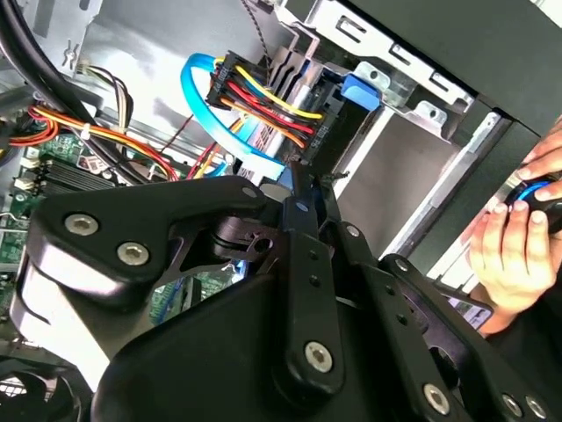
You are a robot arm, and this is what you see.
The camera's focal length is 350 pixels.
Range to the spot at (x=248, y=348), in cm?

Close to 6.7 centimetres.

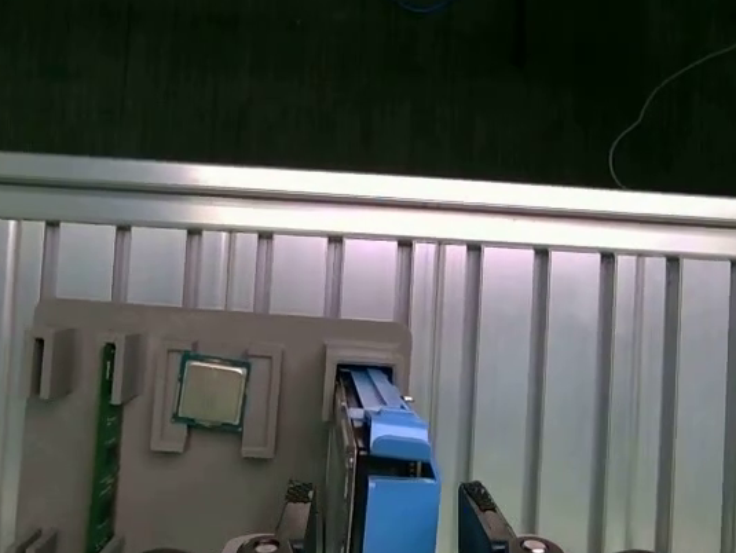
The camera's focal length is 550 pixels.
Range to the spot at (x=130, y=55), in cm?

Close to 110.3 centimetres.

